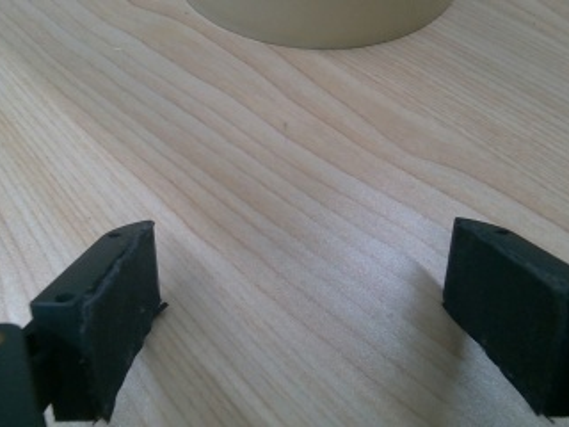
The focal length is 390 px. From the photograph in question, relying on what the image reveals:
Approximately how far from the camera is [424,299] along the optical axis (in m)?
0.104

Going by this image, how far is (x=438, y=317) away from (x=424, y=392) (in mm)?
19

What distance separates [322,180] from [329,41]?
6.2cm

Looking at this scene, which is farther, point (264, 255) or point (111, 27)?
point (111, 27)

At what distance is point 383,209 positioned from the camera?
0.383 feet

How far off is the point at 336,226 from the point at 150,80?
88 mm

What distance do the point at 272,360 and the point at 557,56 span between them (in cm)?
15.7

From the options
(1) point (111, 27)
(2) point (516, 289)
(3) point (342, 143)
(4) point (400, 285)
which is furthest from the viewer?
(1) point (111, 27)

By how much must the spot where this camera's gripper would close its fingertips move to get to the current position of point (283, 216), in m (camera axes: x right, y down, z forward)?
(-0.004, -0.006, 0.002)

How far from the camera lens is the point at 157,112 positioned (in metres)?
0.133

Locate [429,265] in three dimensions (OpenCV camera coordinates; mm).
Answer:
(40, 14, 108)

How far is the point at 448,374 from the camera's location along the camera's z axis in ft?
0.310

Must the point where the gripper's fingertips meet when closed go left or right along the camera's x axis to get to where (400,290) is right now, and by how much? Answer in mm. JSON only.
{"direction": "right", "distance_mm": 27}

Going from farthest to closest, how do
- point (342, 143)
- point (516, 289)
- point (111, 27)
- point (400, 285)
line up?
point (111, 27)
point (342, 143)
point (400, 285)
point (516, 289)

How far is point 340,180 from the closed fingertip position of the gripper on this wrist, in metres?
0.023

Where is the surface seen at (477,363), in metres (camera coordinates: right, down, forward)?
(0.047, 0.037, 0.096)

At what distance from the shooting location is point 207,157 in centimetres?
12.4

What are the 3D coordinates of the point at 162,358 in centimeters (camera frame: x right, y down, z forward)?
(-3.0, 3.6, 9.4)

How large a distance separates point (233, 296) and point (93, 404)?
0.050 metres

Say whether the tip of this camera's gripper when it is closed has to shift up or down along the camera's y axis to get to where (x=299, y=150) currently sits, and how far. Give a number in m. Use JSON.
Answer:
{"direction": "up", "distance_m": 0.027}

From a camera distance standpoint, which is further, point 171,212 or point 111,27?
point 111,27

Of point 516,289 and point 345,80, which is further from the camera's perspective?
point 345,80

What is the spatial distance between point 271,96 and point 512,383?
0.357 feet

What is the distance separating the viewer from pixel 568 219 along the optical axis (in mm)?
117

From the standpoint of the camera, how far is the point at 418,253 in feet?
0.362

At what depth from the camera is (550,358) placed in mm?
64

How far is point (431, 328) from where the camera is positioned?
100 mm
